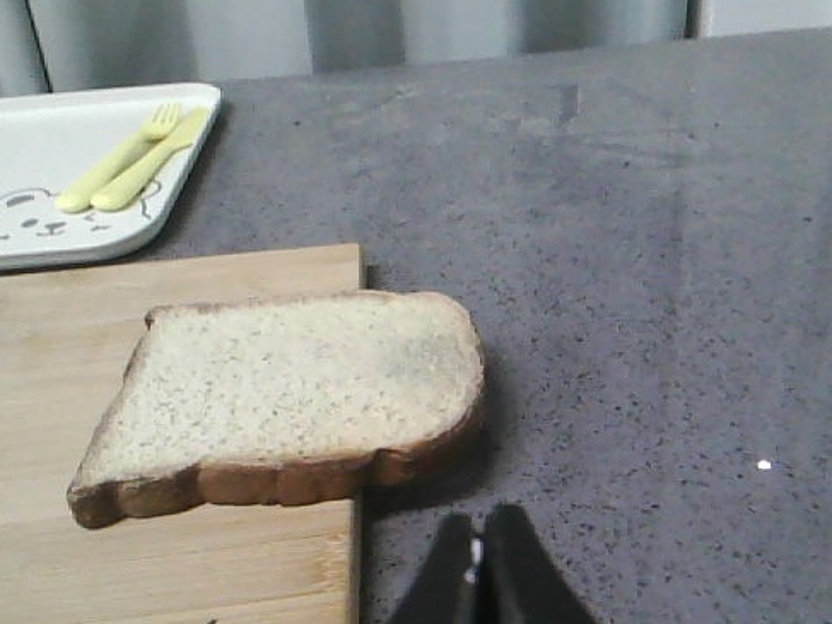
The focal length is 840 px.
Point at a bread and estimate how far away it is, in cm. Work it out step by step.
Location: (311, 399)
Opposite edges: (101, 420), (482, 377)
Span in pixels = √((482 − 101)² + (420 − 377)²) = 383 px
Real span ≈ 13.7 cm
Distance from the camera = focal length × real span / span in pixels = 840 × 13.7 / 383 = 30.0 cm
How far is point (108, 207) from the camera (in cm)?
50.7
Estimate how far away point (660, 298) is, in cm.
40.4
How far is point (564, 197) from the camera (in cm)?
49.8
